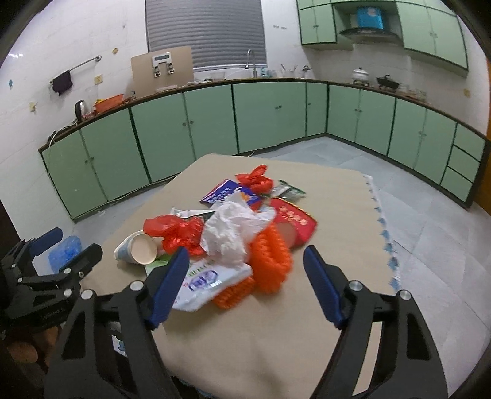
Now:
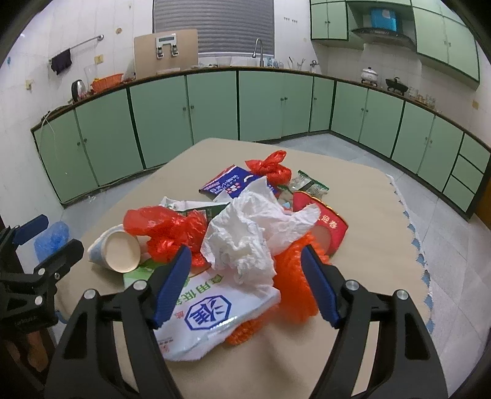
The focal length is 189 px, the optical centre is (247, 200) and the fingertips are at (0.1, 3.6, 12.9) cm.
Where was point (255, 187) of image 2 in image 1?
[233, 198]
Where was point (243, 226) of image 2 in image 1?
[224, 223]
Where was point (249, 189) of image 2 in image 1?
[229, 199]
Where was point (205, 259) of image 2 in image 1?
[203, 249]
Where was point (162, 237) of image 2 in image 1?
[173, 236]
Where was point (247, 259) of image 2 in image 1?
[226, 244]
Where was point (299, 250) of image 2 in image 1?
[263, 239]
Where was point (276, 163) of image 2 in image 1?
[259, 175]
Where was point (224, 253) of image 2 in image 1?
[213, 242]
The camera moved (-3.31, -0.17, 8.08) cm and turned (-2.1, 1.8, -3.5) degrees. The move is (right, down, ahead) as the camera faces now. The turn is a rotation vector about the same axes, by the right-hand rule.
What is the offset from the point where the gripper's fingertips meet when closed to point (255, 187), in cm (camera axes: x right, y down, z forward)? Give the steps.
In image 1: (233, 198)
Lens distortion: small
Without the rotation = (233, 198) rotated by (2.1, -1.8, 3.5) degrees = (227, 190)
Disparity in x = 227 - 255 = -28 px
Pixels from centre = 227 - 247 = -20 px
Depth = (focal length * move right - pixels from centre * move ahead) / disparity = (189 * (-3.31) - (-20) * 8.08) / (-28) = (-625.59 - (-161.6)) / (-28) = -463.99 / (-28) = 16.6 cm
Right of the camera = (x - centre x) * depth / focal length = (255 - 247) * 16.6 / 189 = 0.7 cm
Down from the camera = (y - centre y) * depth / focal length = (187 - 200) * 16.6 / 189 = -1.1 cm
Offset = (right, down, depth) - fingertips = (0.7, -1.1, 16.6) - (0.1, 3.6, 12.9) = (0.6, -4.7, 3.7) cm
Between the fingers? no
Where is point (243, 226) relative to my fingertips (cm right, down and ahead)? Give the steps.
In image 1: (224, 223)
Lens distortion: small
Without the rotation = (224, 223) rotated by (2.1, -1.8, 3.5) degrees = (217, 214)
Disparity in x = 217 - 243 = -26 px
Pixels from centre = 217 - 247 = -30 px
Depth = (focal length * move right - pixels from centre * move ahead) / disparity = (189 * (-3.31) - (-30) * 8.08) / (-26) = (-625.59 - (-242.4)) / (-26) = -383.19 / (-26) = 14.7 cm
Right of the camera = (x - centre x) * depth / focal length = (243 - 247) * 14.7 / 189 = -0.3 cm
Down from the camera = (y - centre y) * depth / focal length = (226 - 200) * 14.7 / 189 = 2.0 cm
Offset = (right, down, depth) - fingertips = (-0.3, 2.0, 14.7) - (0.1, 3.6, 12.9) = (-0.4, -1.6, 1.8) cm
Between the fingers? no
